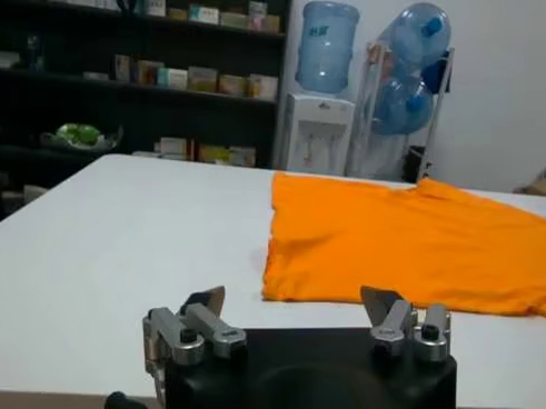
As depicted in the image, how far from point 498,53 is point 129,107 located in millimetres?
2086

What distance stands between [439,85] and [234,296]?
1742 millimetres

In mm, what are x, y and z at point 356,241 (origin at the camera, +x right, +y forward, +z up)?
(118, 517, -53)

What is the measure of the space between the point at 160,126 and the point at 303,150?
32.62 inches

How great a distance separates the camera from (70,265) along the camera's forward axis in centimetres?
39.9

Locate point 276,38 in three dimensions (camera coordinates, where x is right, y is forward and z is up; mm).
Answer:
(16, 1777, 807)

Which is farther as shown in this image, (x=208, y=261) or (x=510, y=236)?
(x=510, y=236)

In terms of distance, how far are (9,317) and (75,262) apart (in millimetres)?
94

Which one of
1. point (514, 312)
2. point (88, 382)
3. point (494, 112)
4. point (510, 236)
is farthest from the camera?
point (494, 112)

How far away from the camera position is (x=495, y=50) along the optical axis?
2025 millimetres

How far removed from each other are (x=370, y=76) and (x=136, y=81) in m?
1.22

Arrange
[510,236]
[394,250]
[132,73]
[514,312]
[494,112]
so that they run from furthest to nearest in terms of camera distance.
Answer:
[494,112] > [132,73] > [510,236] > [394,250] > [514,312]

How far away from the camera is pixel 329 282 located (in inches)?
16.15

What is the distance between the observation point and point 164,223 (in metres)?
0.51

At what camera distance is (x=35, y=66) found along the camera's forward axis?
1.74 meters

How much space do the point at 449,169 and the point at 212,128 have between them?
1477 mm

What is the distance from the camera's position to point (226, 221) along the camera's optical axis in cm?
54.4

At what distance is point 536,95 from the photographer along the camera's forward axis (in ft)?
6.98

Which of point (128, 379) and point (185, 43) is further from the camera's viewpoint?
point (185, 43)

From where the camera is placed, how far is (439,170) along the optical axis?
2270 millimetres

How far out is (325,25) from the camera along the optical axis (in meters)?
1.65

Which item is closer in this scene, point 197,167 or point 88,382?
point 88,382

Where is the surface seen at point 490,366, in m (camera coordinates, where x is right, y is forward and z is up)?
(0.194, 0.318, -0.144)
